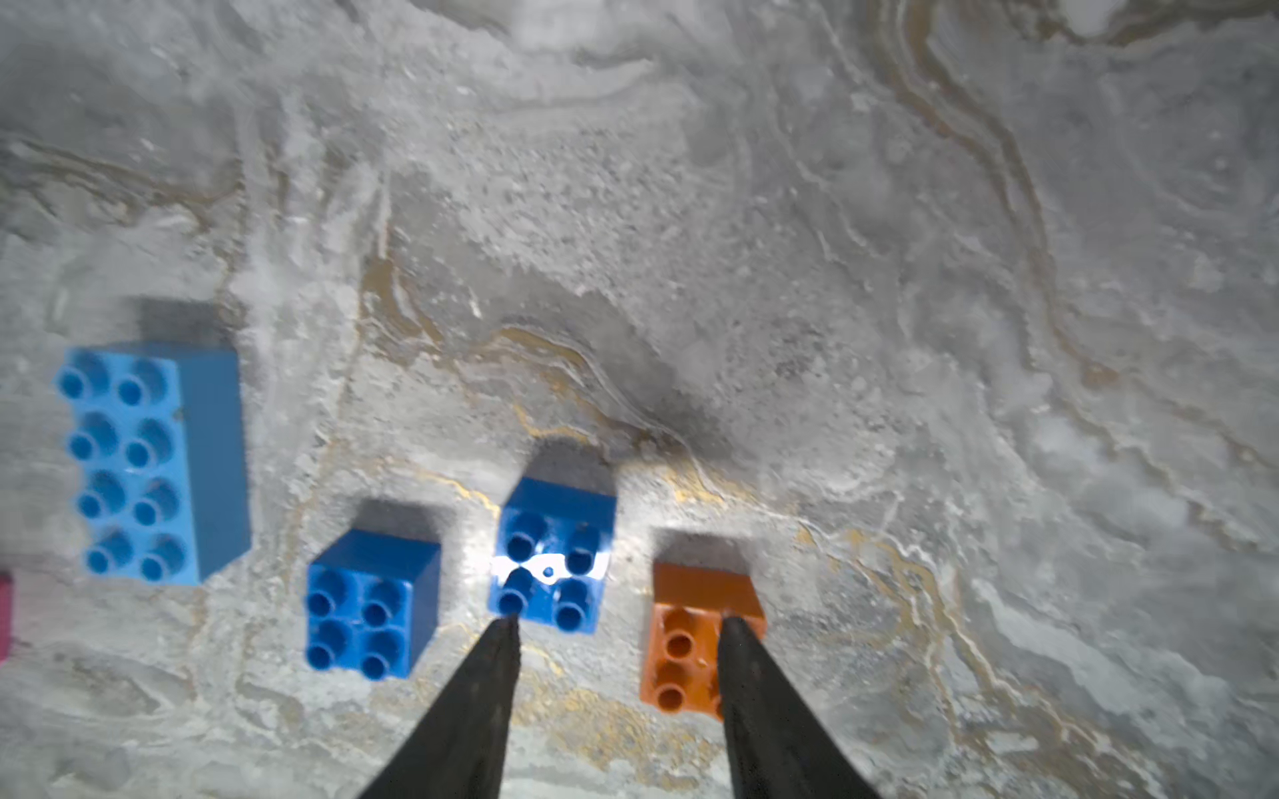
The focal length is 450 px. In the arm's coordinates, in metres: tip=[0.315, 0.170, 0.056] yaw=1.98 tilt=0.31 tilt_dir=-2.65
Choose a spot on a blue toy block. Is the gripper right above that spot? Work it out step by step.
Blue toy block: pixel (557, 520)
Spot straight below the gripper: (627, 538)
Offset right in the image ≈ -0.018 m
Offset up in the image ≈ 0.014 m
Image right, in the arm's axes = (cos(yaw), sin(yaw)) = (cos(1.98), sin(1.98)) = (-0.398, 0.917)
Image up, in the arm's axes = (-sin(yaw), cos(yaw)) = (-0.917, -0.398)
Move = offset right × image right + offset up × image up = -0.018 × (-0.398, 0.917) + 0.014 × (-0.917, -0.398) = (-0.006, -0.022) m
Goal = tip + move = (0.315, 0.170) + (-0.006, -0.022) = (0.309, 0.148) m
Distance to move = √((-0.006)² + (-0.022)²) = 0.023 m
Lined up (within 0.02 m)? 0.023 ≥ 0.02, so no
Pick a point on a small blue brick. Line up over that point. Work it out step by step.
Small blue brick: pixel (375, 575)
Spot straight below the gripper: (627, 538)
Offset right in the image ≈ -0.071 m
Offset up in the image ≈ -0.004 m
Image right, in the arm's axes = (cos(yaw), sin(yaw)) = (cos(1.98), sin(1.98)) = (-0.398, 0.917)
Image up, in the arm's axes = (-sin(yaw), cos(yaw)) = (-0.917, -0.398)
Move = offset right × image right + offset up × image up = -0.071 × (-0.398, 0.917) + (-0.004) × (-0.917, -0.398) = (0.032, -0.064) m
Goal = tip + move = (0.315, 0.170) + (0.032, -0.064) = (0.347, 0.106) m
Distance to move = √(0.032² + (-0.064)²) = 0.072 m
Lined up already (within 0.02 m)? 0.072 ≥ 0.02, so no
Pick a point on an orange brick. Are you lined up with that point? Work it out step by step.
Orange brick: pixel (695, 594)
Spot straight below the gripper: (627, 538)
Offset right in the image ≈ 0.021 m
Offset up in the image ≈ -0.009 m
Image right, in the arm's axes = (cos(yaw), sin(yaw)) = (cos(1.98), sin(1.98)) = (-0.398, 0.917)
Image up, in the arm's axes = (-sin(yaw), cos(yaw)) = (-0.917, -0.398)
Move = offset right × image right + offset up × image up = 0.021 × (-0.398, 0.917) + (-0.009) × (-0.917, -0.398) = (0.000, 0.023) m
Goal = tip + move = (0.315, 0.170) + (0.000, 0.023) = (0.315, 0.193) m
Distance to move = √(0.000² + 0.023²) = 0.023 m
Lined up (within 0.02 m)? 0.023 ≥ 0.02, so no
